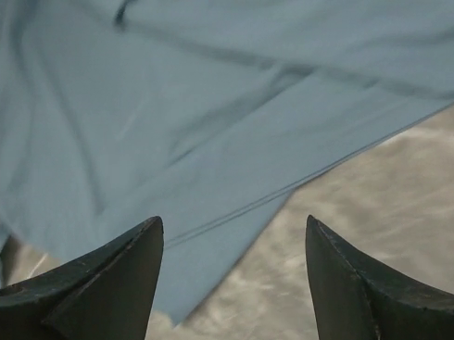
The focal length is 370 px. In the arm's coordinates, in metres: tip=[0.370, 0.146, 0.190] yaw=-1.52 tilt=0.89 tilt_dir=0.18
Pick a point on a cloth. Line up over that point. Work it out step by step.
Cloth: at (119, 93)
Going straight down, the gripper lands at: (272, 203)
Offset right in the image ≈ -0.145 m
Offset up in the image ≈ 0.104 m
Image right, in the arm's axes = (cos(yaw), sin(yaw)) = (cos(-1.52), sin(-1.52)) = (0.051, -0.999)
Image up, in the arm's axes = (-sin(yaw), cos(yaw)) = (0.999, 0.051)
Move = offset right × image right + offset up × image up = -0.145 × (0.051, -0.999) + 0.104 × (0.999, 0.051) = (0.097, 0.150) m
New position = tip + move = (0.370, 0.146) + (0.097, 0.150) = (0.467, 0.296) m
Distance to move = √(0.097² + 0.150²) = 0.179 m
Lined up before moving (within 0.02 m)? 0.179 ≥ 0.02, so no
